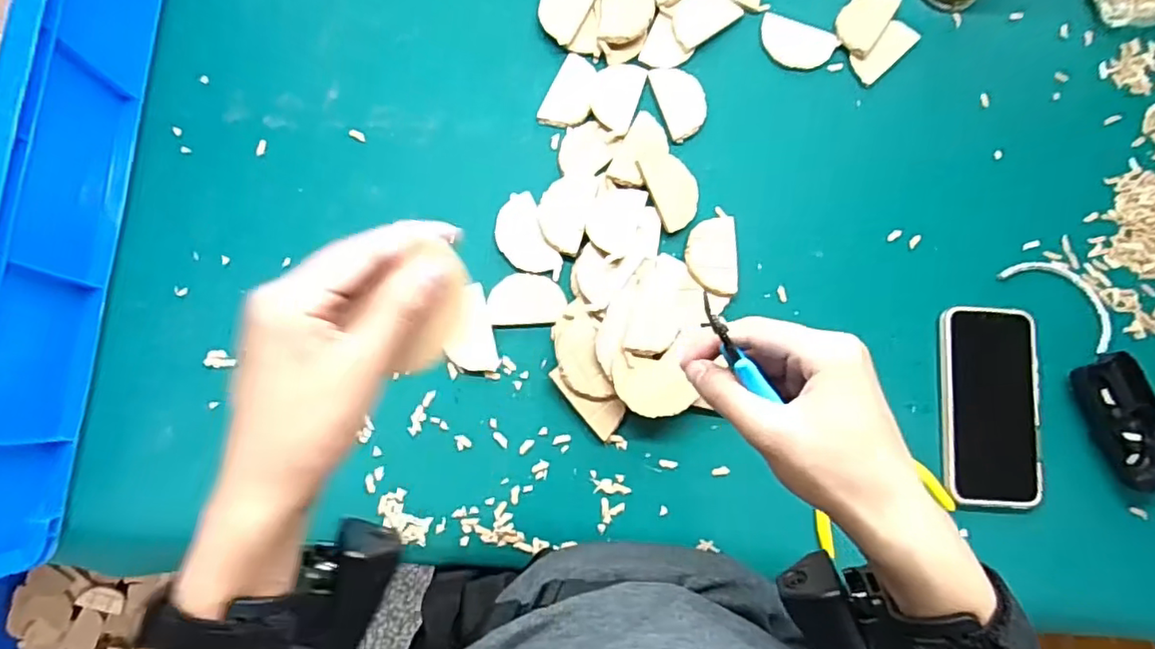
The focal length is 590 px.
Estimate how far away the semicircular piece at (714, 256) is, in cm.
50.7
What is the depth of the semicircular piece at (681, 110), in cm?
52.9
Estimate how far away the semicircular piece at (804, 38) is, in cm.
54.6
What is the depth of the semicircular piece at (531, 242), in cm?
50.2
